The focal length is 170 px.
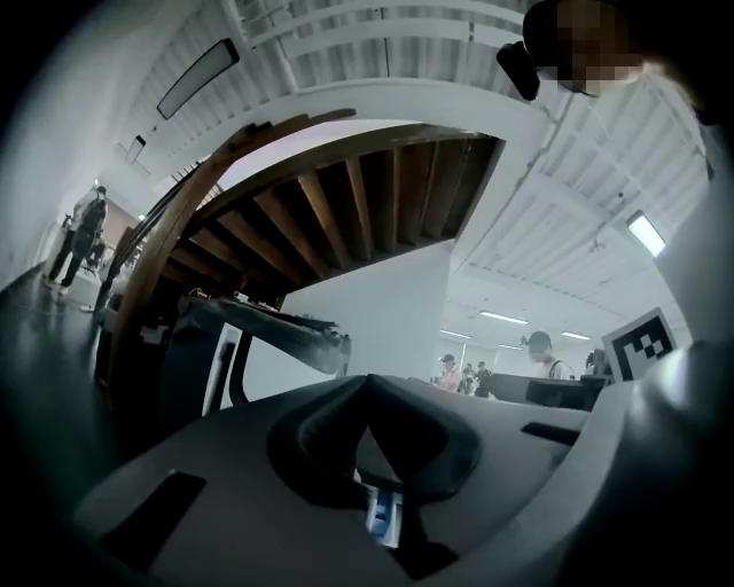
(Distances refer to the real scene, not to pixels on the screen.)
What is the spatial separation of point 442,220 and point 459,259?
2.571 feet

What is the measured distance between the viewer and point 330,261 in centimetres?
188.2

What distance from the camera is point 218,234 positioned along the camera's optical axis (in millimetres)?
1070

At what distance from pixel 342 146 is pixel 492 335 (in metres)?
4.747

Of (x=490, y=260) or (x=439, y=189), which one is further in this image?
(x=490, y=260)

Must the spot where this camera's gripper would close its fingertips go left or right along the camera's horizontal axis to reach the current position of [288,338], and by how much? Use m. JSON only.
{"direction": "left", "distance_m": 0.272}

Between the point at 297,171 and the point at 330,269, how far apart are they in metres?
1.313

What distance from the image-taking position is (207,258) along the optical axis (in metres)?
1.213

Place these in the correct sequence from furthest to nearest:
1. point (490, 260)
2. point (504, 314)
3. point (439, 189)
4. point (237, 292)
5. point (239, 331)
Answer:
point (504, 314), point (490, 260), point (439, 189), point (237, 292), point (239, 331)

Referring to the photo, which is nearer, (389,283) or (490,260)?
(389,283)

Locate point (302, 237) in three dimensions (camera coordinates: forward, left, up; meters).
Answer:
(1.408, 0.557, 0.426)

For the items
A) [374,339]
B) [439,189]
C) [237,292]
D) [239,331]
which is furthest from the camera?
[374,339]

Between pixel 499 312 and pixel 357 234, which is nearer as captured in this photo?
pixel 357 234

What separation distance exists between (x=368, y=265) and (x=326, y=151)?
1.337 metres

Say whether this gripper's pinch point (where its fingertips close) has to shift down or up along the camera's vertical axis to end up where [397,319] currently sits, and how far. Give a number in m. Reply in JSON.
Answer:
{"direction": "down", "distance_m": 0.296}

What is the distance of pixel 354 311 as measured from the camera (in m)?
1.921

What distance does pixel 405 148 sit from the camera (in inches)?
37.76

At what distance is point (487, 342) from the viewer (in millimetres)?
3641

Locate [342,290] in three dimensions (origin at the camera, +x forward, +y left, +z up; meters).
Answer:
(1.998, 0.288, -0.037)

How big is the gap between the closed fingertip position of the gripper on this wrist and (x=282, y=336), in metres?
0.529

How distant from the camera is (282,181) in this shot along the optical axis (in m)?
0.823

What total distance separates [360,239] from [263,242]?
857mm

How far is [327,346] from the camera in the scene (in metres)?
0.636

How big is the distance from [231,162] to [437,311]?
2.376 meters

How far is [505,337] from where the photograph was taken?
3591mm

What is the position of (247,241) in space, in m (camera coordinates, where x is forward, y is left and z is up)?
(1.139, 0.906, 0.349)

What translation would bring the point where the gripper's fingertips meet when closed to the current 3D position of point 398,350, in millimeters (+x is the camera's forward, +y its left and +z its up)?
(1653, -325, -615)
